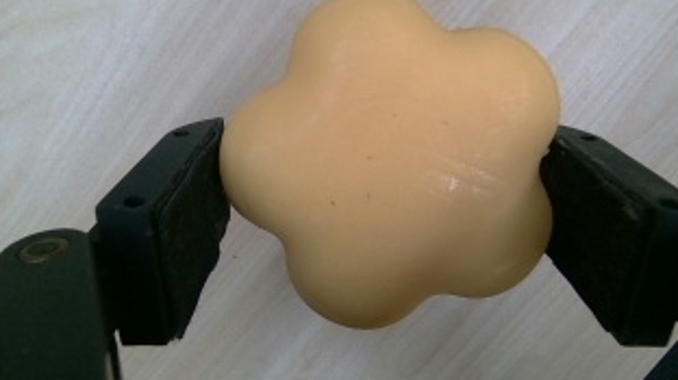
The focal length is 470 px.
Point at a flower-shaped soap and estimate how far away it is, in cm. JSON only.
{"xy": [385, 148], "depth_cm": 7.4}
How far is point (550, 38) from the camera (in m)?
0.17
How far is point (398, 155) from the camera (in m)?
0.07
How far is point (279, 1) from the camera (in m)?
0.16
